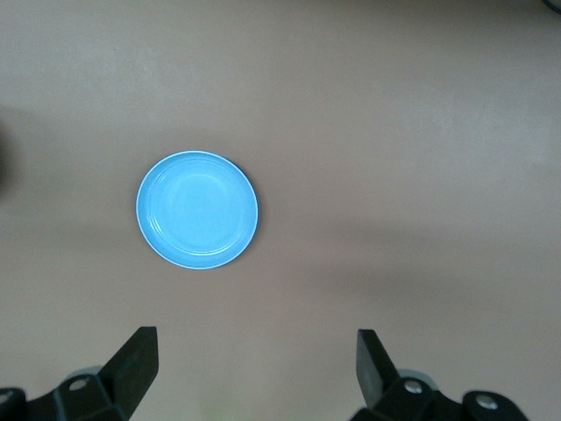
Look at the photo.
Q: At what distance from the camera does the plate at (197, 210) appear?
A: 56.5 cm.
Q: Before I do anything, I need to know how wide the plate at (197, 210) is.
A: 20.0 cm.
